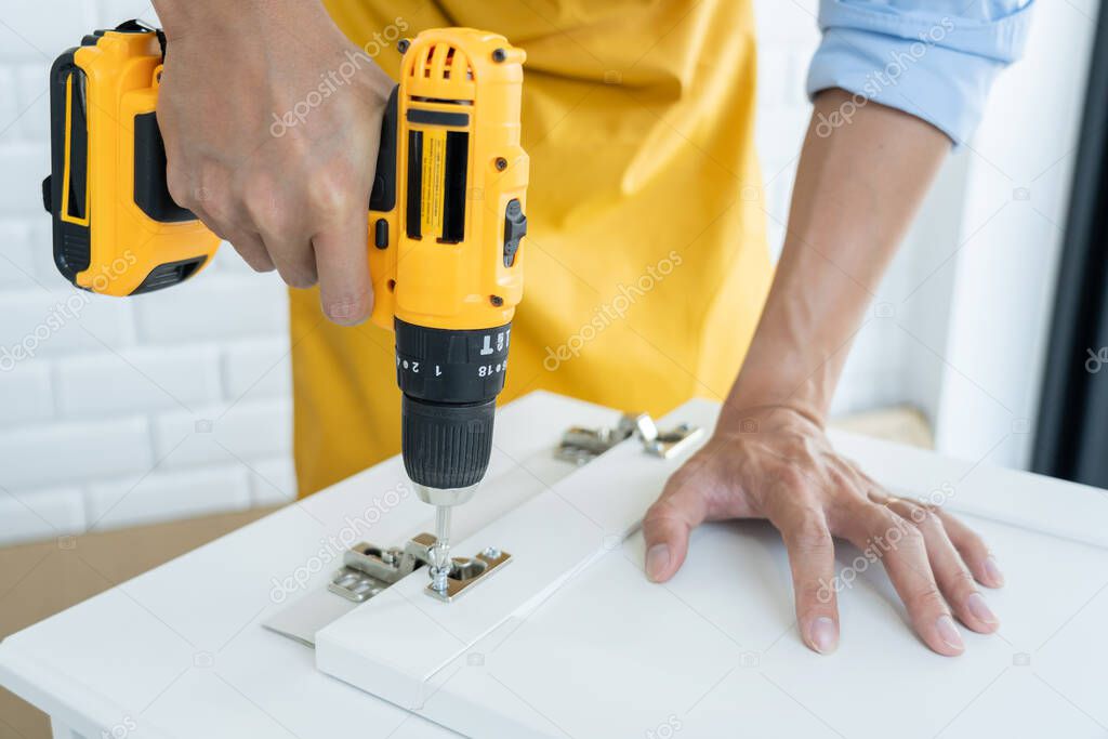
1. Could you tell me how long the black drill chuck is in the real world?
6.4 cm
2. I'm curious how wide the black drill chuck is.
3.8 cm
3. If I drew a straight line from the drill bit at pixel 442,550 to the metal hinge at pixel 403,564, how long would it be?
3.9 cm
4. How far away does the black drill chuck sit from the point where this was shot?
64.2 cm
